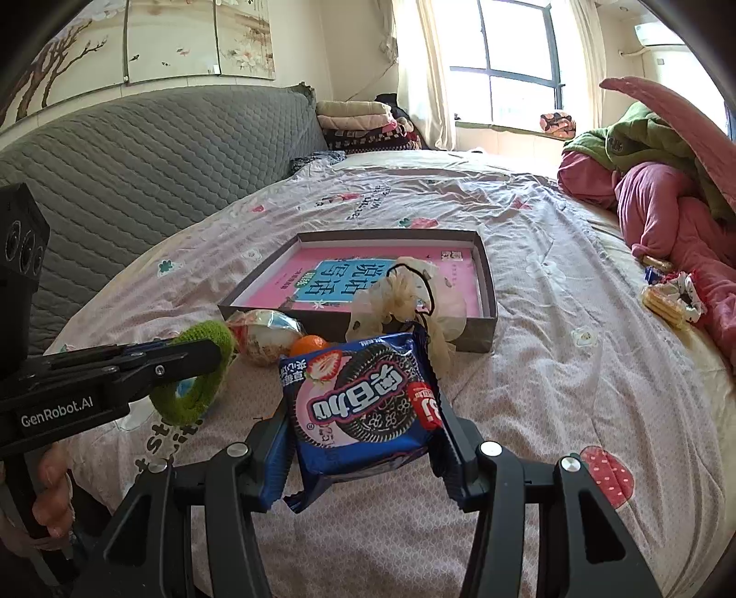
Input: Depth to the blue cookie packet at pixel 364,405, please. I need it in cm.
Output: 9.4 centimetres
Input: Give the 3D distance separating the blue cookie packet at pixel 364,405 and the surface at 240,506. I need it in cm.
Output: 5.3 centimetres
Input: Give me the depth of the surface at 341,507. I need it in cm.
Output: 15.2 centimetres
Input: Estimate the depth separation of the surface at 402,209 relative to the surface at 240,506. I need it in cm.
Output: 52.4 centimetres
